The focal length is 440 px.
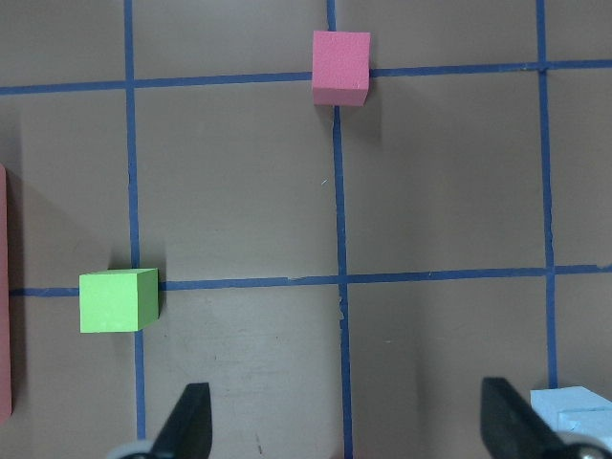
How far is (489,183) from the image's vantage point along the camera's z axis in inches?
20.31

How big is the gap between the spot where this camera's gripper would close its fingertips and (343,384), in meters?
0.38

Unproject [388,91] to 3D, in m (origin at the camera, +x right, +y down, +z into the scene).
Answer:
(0.094, -0.164, 0.519)

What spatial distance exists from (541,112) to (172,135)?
0.43 metres

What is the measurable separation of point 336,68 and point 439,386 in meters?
0.38

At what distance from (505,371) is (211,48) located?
51.0 centimetres

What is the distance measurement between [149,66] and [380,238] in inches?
13.32

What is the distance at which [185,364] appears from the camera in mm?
518

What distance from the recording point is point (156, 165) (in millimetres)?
521

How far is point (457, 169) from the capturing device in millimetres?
517

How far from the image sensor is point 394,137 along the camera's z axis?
518mm

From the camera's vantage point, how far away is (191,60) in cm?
52.2

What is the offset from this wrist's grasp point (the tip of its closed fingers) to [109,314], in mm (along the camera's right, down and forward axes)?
(-218, 28, 298)

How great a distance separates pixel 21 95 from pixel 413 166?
47.1 cm

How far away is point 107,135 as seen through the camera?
20.55 inches

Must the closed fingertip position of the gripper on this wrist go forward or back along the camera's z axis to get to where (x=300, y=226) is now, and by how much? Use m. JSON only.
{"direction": "forward", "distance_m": 0.358}

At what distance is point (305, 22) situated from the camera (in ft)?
1.71

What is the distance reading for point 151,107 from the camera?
1.712ft

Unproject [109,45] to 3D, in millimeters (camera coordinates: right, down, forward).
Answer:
(-235, -220, 523)

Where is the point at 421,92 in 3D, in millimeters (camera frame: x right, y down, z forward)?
(132, -162, 518)

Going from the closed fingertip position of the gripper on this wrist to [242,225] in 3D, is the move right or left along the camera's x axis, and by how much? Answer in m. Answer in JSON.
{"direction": "left", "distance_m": 0.090}

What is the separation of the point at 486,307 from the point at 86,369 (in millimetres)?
472
